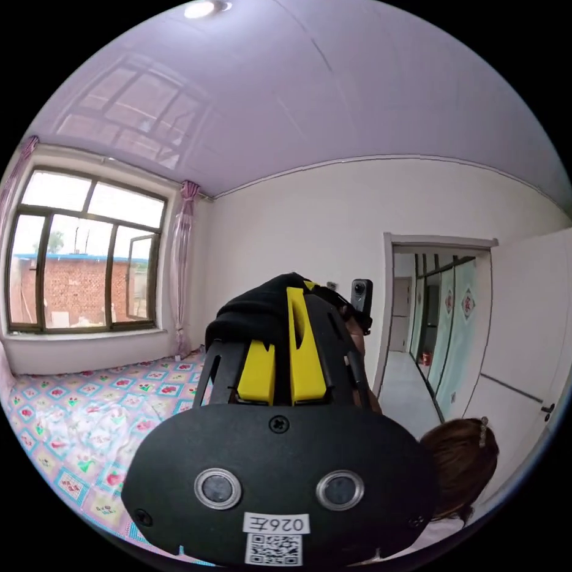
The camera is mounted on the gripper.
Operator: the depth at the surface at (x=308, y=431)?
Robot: roughly 1.6 in
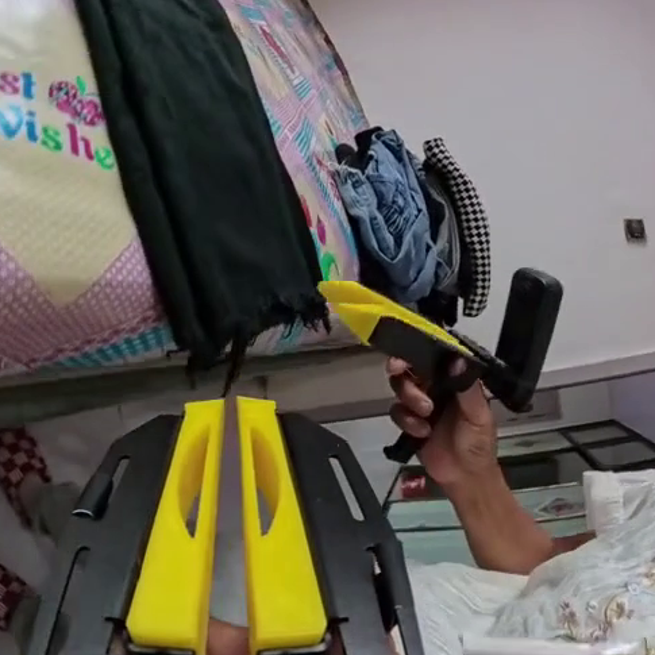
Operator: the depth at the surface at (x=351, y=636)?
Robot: roughly 2.1 in
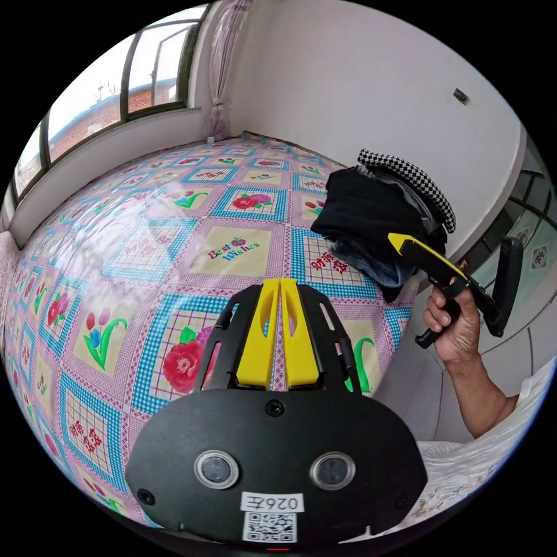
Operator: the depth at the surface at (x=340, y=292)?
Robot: roughly 16.4 in
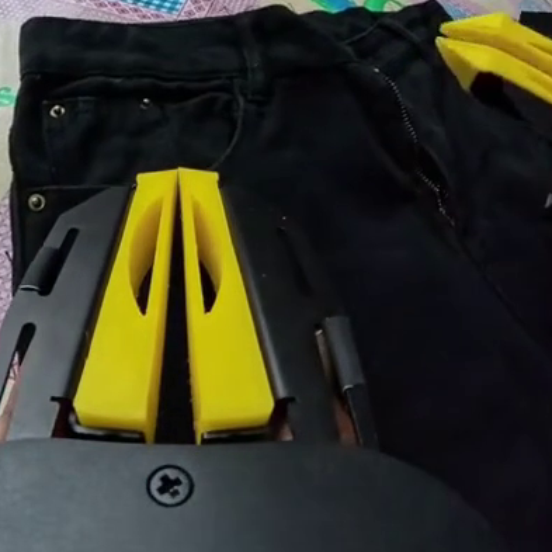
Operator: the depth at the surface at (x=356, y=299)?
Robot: roughly 8.3 in
